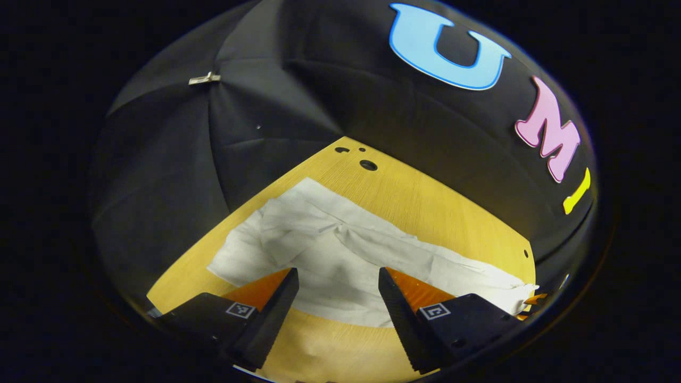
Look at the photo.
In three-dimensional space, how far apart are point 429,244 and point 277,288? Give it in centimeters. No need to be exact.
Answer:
approx. 29 centimeters
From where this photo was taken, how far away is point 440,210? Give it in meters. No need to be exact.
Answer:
approx. 0.41 meters
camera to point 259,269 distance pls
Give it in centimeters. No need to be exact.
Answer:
approx. 18 centimeters
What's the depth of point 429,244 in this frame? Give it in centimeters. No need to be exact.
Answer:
approx. 29 centimeters
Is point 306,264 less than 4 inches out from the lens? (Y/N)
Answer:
N
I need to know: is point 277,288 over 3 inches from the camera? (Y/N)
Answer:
Y
